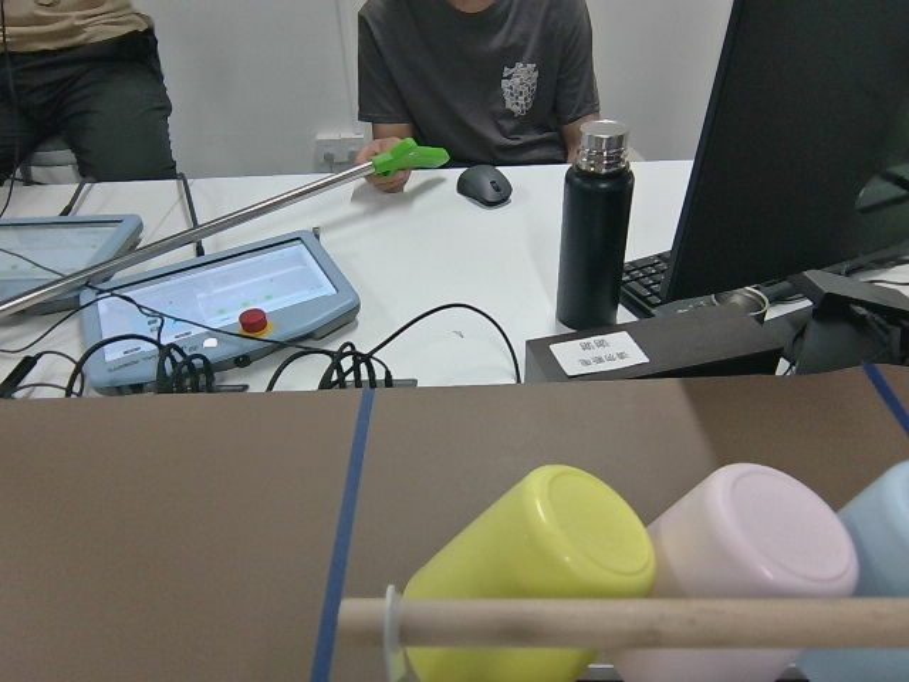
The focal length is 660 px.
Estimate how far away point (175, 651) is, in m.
0.362
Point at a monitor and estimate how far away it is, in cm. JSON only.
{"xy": [800, 181], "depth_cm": 51.7}
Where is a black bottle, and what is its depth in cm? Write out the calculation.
Pixel: (598, 181)
Opposite edges: (563, 223), (627, 227)
Apparent span = √((627 − 563)² + (227 − 223)²) = 64 px
True span ≈ 6.6 cm
Depth = focal length × true span / apparent span = 660 × 6.6 / 64 = 68.1 cm
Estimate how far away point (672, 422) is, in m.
0.487
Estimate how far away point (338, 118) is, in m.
2.318
